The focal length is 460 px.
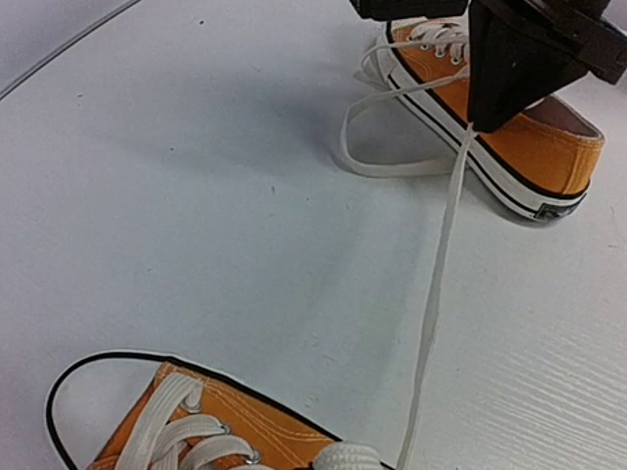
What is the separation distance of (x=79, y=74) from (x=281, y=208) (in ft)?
0.92

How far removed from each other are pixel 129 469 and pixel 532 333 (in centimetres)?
21.6

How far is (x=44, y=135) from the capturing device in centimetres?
35.0

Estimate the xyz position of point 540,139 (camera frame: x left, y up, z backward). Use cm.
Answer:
(-13.4, 5.7, -24.7)

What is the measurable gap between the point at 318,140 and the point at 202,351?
0.17 meters

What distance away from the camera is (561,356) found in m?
0.23

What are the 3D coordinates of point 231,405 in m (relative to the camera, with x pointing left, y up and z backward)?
(0.035, -0.072, -0.185)

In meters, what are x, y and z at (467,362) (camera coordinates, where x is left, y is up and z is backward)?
(-0.082, -0.067, -0.231)

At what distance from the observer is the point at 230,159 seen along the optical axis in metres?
0.32

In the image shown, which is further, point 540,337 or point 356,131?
point 356,131

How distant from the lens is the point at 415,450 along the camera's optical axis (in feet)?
0.67

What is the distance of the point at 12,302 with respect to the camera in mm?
253

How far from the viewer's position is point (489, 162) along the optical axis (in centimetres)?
28.6

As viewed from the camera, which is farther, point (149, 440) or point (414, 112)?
point (414, 112)

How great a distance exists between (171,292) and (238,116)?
0.524 feet

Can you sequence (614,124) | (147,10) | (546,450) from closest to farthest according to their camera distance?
1. (546,450)
2. (614,124)
3. (147,10)

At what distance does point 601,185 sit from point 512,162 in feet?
0.35

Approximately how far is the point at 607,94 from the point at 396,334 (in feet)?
1.15

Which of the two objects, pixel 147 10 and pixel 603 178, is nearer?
pixel 603 178

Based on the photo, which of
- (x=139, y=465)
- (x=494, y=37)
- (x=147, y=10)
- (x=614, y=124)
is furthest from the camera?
(x=147, y=10)

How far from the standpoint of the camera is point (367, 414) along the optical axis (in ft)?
0.71

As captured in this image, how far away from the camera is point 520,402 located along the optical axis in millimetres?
215

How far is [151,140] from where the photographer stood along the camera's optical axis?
1.108 feet
